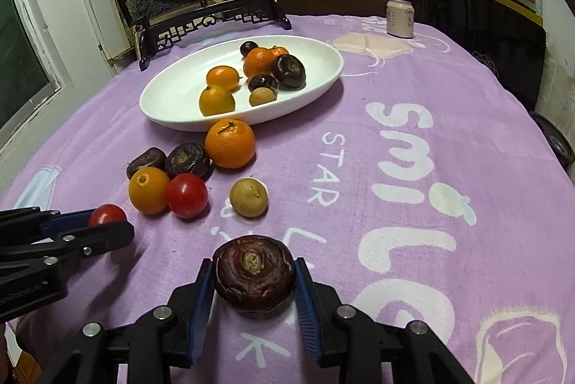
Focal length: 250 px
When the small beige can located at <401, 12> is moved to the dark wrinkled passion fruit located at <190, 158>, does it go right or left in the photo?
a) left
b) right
a
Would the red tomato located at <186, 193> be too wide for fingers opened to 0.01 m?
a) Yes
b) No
a
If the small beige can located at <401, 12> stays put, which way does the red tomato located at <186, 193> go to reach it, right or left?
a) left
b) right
b
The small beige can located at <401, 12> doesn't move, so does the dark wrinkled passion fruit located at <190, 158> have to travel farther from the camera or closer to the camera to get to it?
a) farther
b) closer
a
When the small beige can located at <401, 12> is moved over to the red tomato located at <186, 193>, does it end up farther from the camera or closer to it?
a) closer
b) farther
a
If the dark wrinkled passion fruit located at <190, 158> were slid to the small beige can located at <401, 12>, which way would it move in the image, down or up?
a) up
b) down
a
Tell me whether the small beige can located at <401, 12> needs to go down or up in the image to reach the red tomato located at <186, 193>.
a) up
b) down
b
